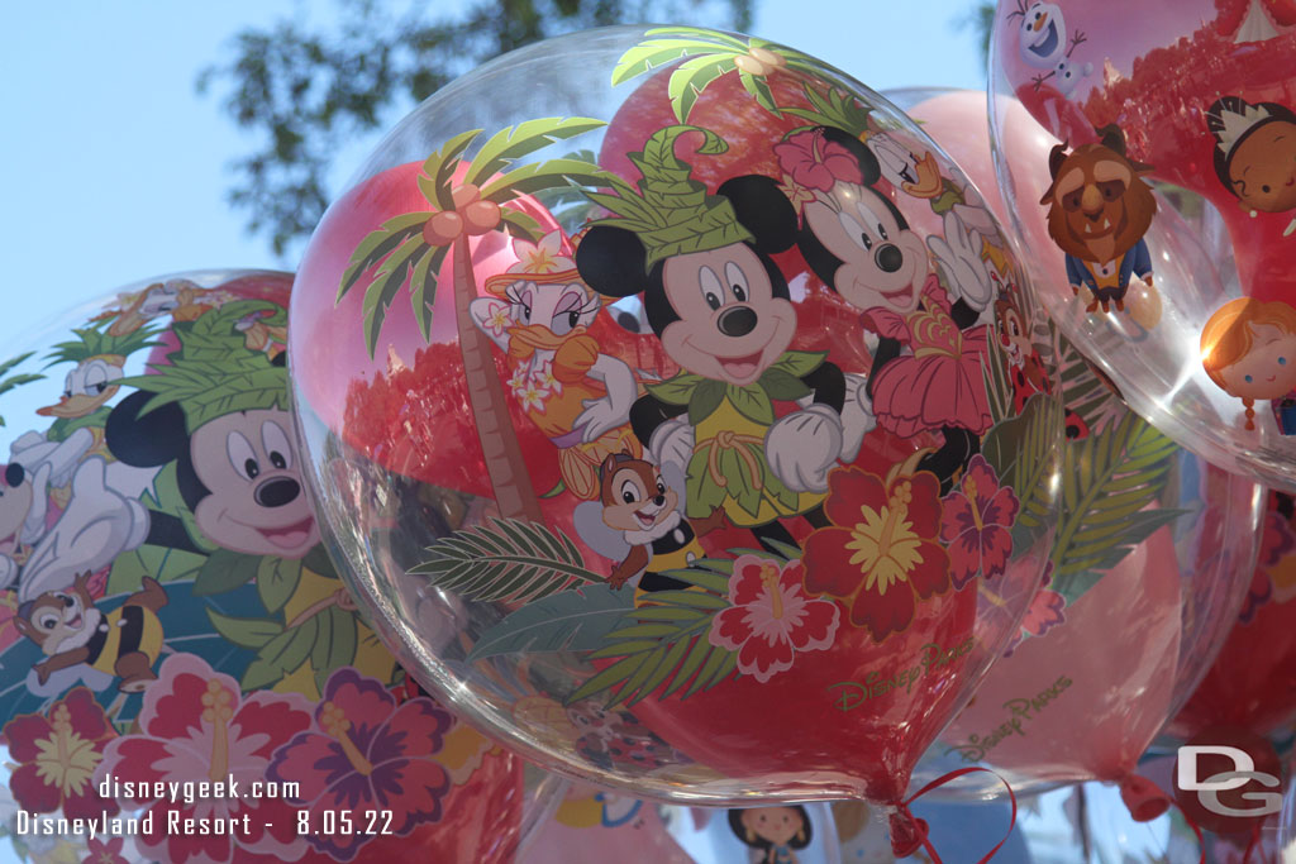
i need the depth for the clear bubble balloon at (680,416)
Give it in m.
0.982 metres

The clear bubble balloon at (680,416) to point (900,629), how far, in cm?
17.7 centimetres

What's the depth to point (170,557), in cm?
114.3 centimetres

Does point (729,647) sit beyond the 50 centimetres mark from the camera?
Yes

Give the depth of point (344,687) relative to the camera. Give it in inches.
45.7 inches

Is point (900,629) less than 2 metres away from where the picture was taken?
Yes

